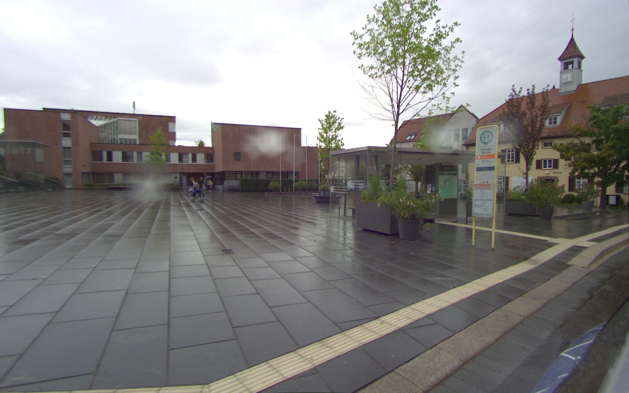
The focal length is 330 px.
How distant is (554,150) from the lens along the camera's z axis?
108ft

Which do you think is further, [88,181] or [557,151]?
[88,181]

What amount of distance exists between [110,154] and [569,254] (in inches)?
2433

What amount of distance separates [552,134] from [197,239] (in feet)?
122

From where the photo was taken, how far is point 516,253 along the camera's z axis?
7.45 metres

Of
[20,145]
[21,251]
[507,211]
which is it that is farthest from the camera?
[20,145]

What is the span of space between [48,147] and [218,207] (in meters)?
37.2

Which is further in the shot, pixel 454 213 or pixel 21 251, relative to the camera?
pixel 454 213

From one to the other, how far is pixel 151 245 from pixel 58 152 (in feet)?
149

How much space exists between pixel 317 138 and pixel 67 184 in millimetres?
35980

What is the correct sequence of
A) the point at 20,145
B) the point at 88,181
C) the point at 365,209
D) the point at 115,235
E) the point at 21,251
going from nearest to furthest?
the point at 21,251, the point at 115,235, the point at 365,209, the point at 20,145, the point at 88,181

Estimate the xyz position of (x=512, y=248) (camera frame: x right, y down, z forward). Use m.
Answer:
(4.92, 1.30, 7.93)

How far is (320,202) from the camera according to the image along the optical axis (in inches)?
976

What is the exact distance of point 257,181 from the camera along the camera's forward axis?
46.9 metres

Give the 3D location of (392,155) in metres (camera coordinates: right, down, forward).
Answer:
(3.26, -1.43, 12.84)

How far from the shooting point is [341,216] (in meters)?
14.1

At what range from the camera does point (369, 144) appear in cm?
1185

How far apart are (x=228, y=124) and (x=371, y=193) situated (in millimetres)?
40395

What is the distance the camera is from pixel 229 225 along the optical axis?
1055 centimetres

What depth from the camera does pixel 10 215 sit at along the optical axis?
11.0m

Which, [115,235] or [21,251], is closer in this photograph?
[21,251]

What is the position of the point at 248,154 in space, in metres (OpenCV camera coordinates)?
(-9.15, -5.51, 48.53)

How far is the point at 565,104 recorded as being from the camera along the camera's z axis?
34077mm
